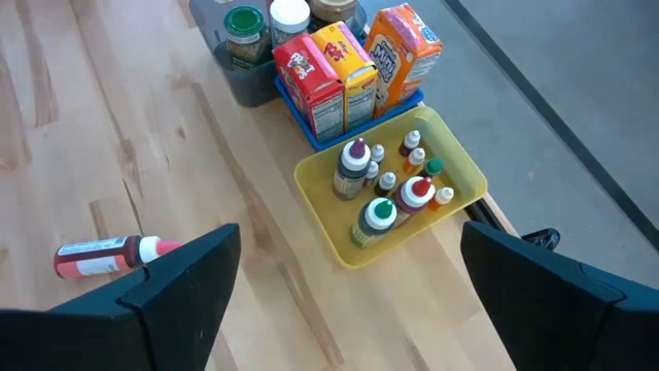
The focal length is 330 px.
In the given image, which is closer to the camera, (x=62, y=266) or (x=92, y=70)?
(x=62, y=266)

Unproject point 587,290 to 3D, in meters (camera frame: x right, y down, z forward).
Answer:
(0.050, 0.020, 0.063)

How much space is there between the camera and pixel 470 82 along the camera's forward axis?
1.583 m

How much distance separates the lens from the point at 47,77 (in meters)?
0.448

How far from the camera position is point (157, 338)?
6.3cm

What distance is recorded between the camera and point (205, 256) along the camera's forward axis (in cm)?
8.2

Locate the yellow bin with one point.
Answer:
(391, 191)

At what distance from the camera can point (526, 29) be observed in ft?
5.713

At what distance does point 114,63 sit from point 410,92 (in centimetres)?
40.6

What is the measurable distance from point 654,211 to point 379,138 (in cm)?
165.9

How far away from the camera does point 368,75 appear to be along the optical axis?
33.4 cm

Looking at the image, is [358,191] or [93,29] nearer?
[358,191]

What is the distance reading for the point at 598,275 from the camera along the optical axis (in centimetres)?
6.9

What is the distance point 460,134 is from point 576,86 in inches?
27.63

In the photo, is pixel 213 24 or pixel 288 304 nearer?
pixel 288 304

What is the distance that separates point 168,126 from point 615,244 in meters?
1.671

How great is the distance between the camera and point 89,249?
0.340 m

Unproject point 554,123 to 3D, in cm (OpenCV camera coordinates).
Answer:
(105.4, -28.7, 153.5)
